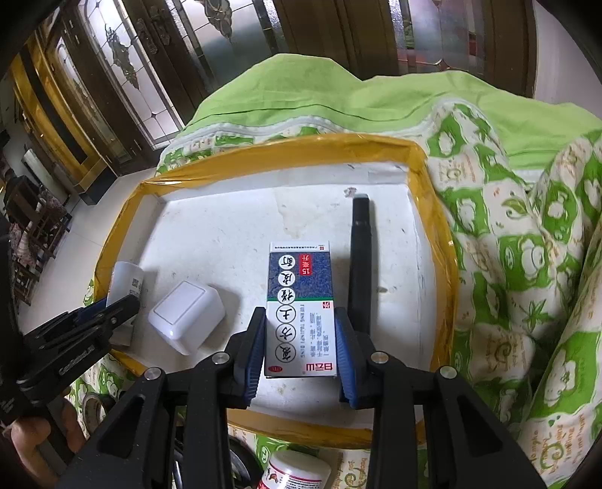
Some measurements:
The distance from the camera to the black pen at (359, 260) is 0.145 m.
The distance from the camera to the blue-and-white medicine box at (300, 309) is 0.112 m.
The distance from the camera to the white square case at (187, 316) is 0.131 m.
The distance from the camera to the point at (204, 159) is 0.194 m.
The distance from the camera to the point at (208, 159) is 0.192 m.
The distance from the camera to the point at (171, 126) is 1.207 m.
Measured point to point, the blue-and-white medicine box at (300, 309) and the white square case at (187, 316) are 0.075 m apart.
